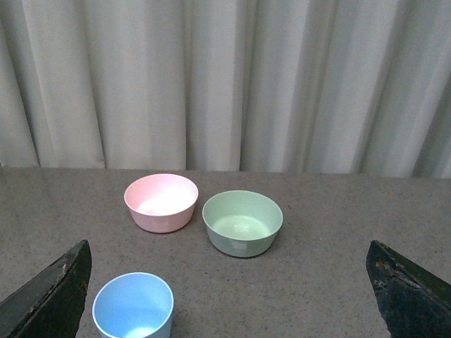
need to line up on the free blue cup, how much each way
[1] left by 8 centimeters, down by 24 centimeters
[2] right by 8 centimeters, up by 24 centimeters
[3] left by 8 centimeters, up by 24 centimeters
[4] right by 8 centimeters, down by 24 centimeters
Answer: 1
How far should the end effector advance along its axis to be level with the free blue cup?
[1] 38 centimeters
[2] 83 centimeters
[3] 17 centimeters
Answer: 3
